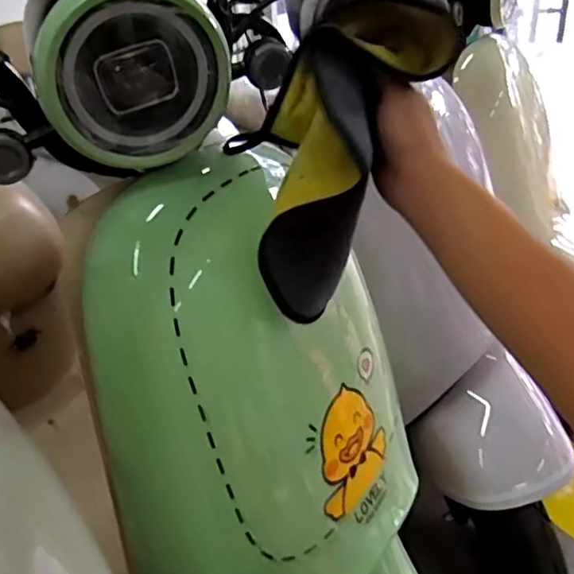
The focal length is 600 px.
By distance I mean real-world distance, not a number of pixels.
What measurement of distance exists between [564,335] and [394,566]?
43.4 cm

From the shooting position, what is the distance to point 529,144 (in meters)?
1.29

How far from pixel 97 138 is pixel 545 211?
1135 mm

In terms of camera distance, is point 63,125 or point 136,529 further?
point 136,529

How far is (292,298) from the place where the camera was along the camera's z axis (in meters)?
0.51

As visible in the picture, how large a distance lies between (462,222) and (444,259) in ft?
0.12

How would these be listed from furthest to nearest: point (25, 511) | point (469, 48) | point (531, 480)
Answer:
1. point (469, 48)
2. point (531, 480)
3. point (25, 511)

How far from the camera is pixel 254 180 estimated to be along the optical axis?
1.816ft

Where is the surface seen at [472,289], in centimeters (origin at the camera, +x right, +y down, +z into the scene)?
(13.2, 0.1, 43.2)

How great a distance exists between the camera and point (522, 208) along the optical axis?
4.313 ft

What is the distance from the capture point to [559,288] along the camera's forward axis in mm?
382

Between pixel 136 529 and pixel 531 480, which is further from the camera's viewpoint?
pixel 531 480

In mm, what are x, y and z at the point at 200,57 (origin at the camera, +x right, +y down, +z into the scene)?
(-70, -187, 469)

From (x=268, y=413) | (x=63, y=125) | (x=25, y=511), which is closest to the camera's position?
(x=25, y=511)

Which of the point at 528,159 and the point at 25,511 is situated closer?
the point at 25,511

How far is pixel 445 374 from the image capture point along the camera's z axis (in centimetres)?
97.4

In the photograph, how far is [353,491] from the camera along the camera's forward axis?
2.021 feet

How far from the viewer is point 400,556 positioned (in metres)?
0.72

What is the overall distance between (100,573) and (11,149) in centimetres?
34.0

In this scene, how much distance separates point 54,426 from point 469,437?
2.241 ft

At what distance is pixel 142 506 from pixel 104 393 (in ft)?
0.38

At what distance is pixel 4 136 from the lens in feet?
1.62

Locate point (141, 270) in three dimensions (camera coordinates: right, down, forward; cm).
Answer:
(-13.1, -1.6, 53.5)
